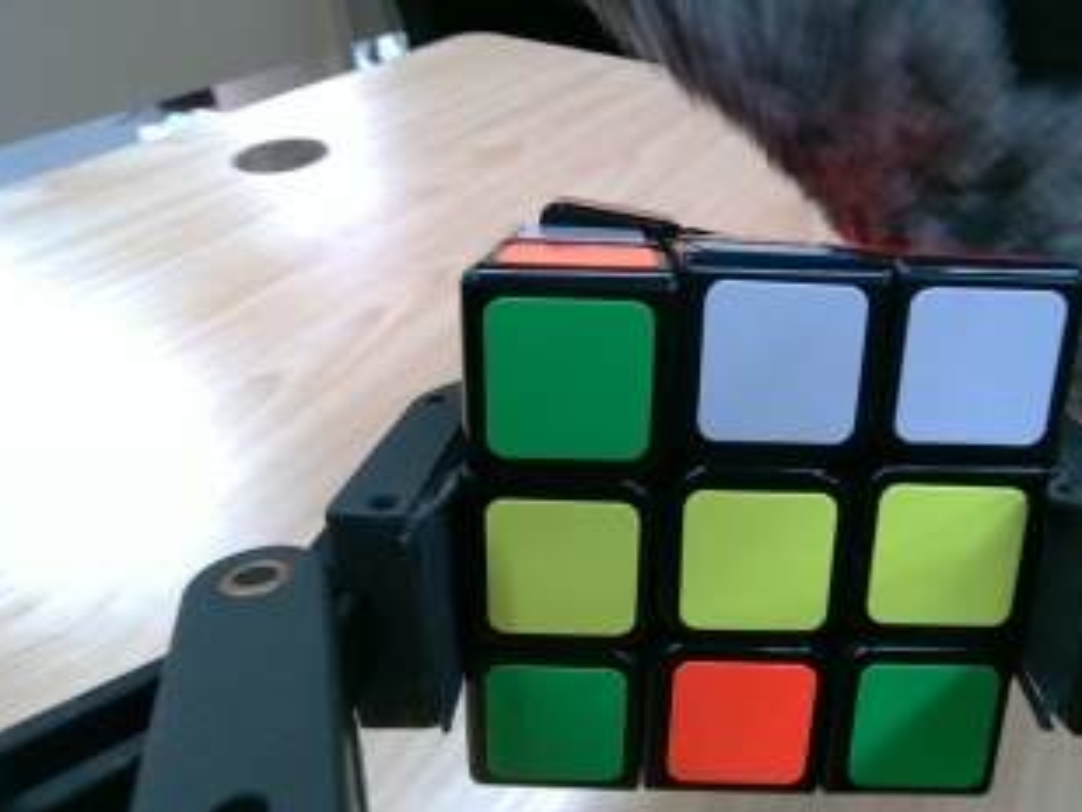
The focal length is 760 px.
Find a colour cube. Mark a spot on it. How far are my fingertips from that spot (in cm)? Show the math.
Where the fingertips would meet: pixel (712, 463), depth: about 11.2 cm
Colour cube: pixel (765, 411), depth: about 7.8 cm
Forward = object depth - fingertip depth = 7.8 - 11.2 = -3.4 cm
Right of the fingertips: about 0.2 cm
Down from the fingertips: about -0.7 cm
Distance = sqrt(forward^2 + right^2 + down^2) = sqrt((-3.4)^2 + 0.2^2 + (-0.7)^2) = 3.5 cm
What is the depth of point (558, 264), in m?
0.08
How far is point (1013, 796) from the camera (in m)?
0.15
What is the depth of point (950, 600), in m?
0.08
